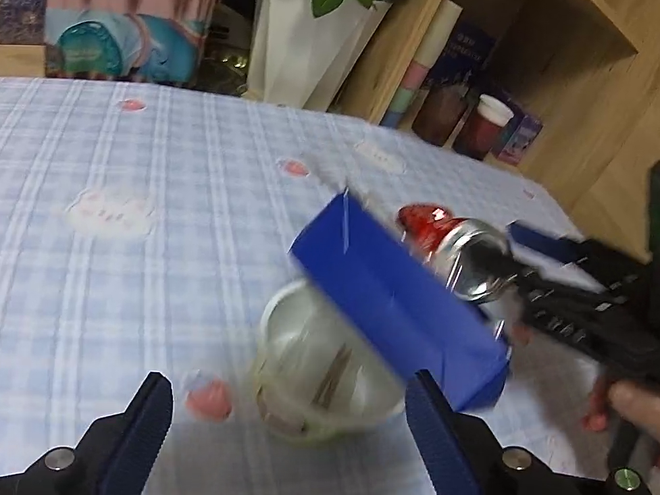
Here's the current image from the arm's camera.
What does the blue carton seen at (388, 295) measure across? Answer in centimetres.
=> Approximately 4.2 centimetres
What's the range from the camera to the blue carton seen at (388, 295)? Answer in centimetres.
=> Approximately 18.5 centimetres
